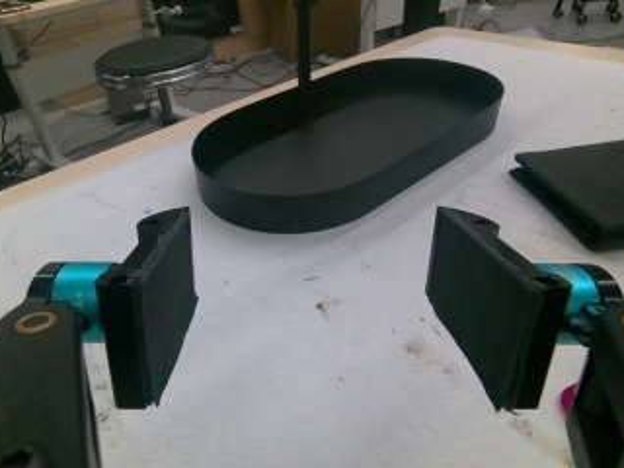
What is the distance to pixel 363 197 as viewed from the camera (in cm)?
27.9

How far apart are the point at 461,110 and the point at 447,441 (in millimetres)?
330

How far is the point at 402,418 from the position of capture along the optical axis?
0.18 metres

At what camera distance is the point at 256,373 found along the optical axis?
197 mm

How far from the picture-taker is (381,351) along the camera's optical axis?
206mm

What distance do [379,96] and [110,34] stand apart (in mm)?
1554

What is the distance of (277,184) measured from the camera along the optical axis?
32.5cm

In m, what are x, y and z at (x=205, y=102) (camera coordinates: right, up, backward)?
(-0.549, 0.678, -2.138)

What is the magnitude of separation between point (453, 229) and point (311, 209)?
0.17m

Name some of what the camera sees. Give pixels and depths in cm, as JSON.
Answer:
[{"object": "oval black tray", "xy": [350, 147], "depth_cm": 37.0}, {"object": "black wallet", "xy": [623, 192], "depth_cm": 27.7}]

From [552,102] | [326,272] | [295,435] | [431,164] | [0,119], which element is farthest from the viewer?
[0,119]

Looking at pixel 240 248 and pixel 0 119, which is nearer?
pixel 240 248

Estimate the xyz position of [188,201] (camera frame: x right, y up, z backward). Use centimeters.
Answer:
(-9.3, 2.4, -31.2)

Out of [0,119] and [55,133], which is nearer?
[55,133]

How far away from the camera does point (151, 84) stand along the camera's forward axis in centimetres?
100.0

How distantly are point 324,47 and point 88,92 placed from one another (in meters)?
1.39

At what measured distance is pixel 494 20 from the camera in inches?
118.97

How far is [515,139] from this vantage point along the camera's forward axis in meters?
0.37
